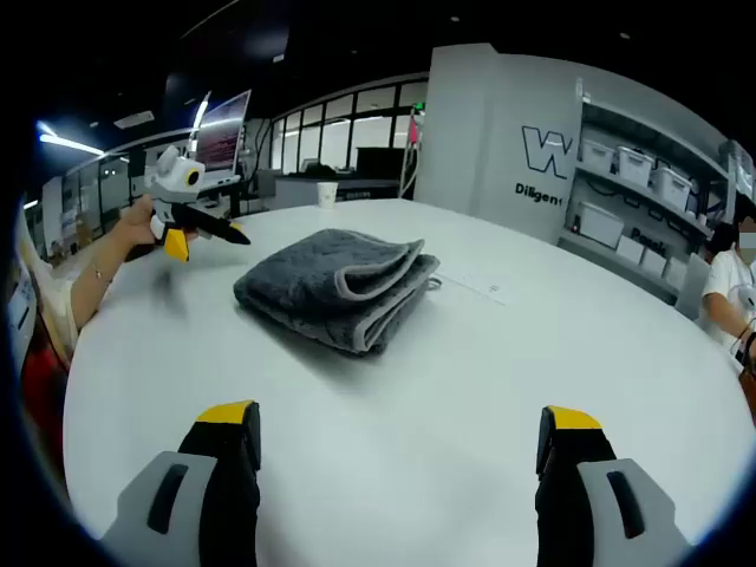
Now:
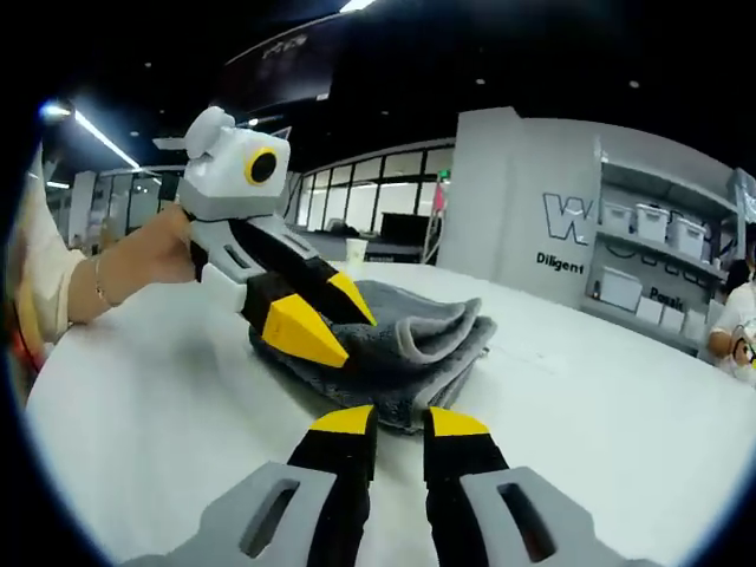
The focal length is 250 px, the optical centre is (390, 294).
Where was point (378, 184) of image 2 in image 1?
[351, 120]
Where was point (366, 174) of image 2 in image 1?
[338, 111]
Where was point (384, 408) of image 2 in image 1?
[334, 335]
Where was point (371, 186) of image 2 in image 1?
[344, 122]
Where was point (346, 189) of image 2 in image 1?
[319, 128]
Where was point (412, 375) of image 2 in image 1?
[353, 309]
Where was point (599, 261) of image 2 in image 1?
[579, 196]
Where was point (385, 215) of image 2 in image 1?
[360, 150]
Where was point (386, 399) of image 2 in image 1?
[336, 328]
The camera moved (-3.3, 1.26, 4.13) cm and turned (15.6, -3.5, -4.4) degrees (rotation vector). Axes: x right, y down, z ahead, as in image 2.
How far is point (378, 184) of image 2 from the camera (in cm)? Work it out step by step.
Match in image 1: (351, 120)
Lens distortion: too large to triangulate
Estimated depth ≈ 445.9 cm
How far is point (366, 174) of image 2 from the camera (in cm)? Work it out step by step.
Match in image 1: (338, 111)
Lens distortion: too large to triangulate
Estimated depth ≈ 469.1 cm
